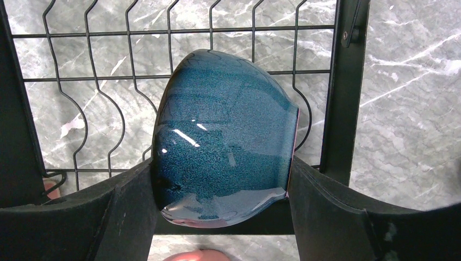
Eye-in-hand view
Measured across, the small glossy teal bowl @ (225,136) comes to 7.2 cm.
As far as I can tell, the small glossy teal bowl @ (225,136) is 11.1 cm from the camera.
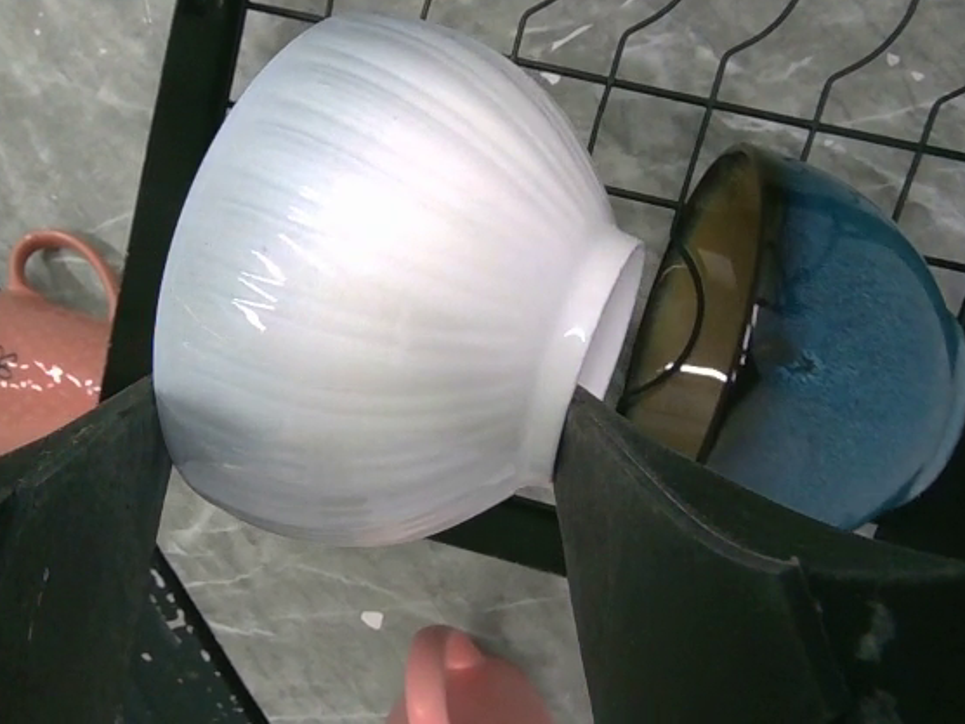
Measured across, the round white ceramic bowl @ (387,271) comes to 8.3 cm.
As far as I can tell, the dark blue bowl @ (840,377) is 16.9 cm from the camera.
